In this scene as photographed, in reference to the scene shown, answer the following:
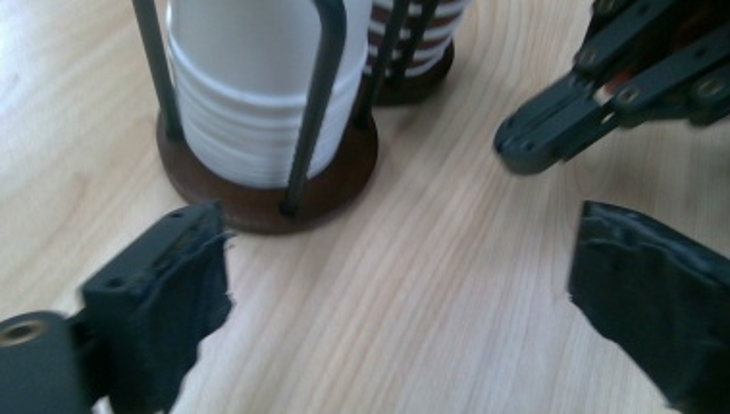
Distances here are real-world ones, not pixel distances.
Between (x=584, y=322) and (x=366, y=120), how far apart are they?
150mm

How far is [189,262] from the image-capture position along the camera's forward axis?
76mm

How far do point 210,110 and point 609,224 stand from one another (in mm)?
132

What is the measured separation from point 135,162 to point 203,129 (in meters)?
0.05

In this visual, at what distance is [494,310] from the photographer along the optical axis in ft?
0.66

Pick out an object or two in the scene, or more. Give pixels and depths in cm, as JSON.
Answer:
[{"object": "white cups", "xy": [247, 91], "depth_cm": 14.3}]

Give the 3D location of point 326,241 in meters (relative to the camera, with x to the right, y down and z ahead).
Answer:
(-0.018, 0.016, 0.197)

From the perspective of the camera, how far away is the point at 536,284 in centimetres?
21.5

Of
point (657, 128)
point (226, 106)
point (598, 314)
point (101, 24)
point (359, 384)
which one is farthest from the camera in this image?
point (657, 128)

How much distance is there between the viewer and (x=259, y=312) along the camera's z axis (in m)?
0.17

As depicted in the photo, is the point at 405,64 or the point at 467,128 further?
the point at 467,128

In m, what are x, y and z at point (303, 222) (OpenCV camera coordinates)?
(-0.028, 0.007, 0.187)

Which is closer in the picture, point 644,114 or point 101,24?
point 644,114

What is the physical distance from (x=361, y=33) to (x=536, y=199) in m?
0.15

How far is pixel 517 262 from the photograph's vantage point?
21.8cm

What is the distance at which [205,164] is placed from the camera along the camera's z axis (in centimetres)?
18.7

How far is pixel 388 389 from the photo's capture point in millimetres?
173

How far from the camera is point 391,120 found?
0.24 metres
